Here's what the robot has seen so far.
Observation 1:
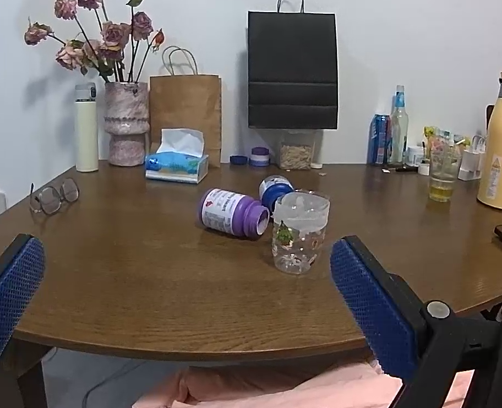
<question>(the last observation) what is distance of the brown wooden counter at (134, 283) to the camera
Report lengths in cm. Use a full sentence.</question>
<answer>From the lens, the brown wooden counter at (134, 283) is about 37.5 cm away.</answer>
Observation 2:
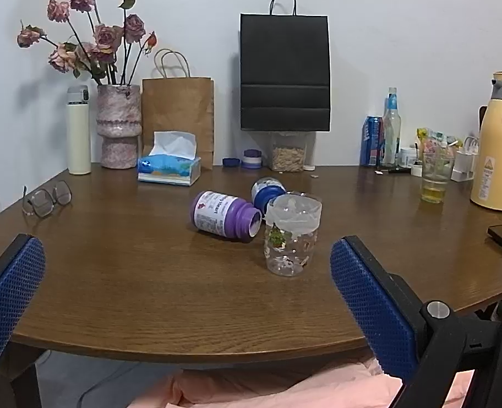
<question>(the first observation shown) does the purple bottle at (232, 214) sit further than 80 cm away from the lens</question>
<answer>No.</answer>
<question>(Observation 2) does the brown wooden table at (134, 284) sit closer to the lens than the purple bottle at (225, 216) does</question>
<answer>Yes.</answer>
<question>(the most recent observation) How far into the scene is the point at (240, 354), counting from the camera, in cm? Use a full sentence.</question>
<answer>Looking through the camera, the point at (240, 354) is about 29.0 cm away.</answer>
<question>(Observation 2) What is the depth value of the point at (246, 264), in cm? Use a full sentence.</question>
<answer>As far as I can tell, the point at (246, 264) is 45.5 cm from the camera.</answer>
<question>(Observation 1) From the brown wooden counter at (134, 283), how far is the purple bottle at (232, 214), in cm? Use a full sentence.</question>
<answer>Taking depth into account, the brown wooden counter at (134, 283) and the purple bottle at (232, 214) are 18.0 cm apart.</answer>
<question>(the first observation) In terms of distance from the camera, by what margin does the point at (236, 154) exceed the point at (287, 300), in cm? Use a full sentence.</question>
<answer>Compared with the point at (287, 300), the point at (236, 154) is farther from the lens by 67.0 cm.</answer>
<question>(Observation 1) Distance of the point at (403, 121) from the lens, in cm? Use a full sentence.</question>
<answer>From the lens, the point at (403, 121) is about 103.4 cm away.</answer>
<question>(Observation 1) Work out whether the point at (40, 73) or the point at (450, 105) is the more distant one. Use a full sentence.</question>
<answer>When the point at (40, 73) and the point at (450, 105) are compared by camera distance, the farther is the point at (450, 105).</answer>
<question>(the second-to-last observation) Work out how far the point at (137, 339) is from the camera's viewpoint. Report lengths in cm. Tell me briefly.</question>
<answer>The point at (137, 339) is at a depth of 28.8 cm.</answer>
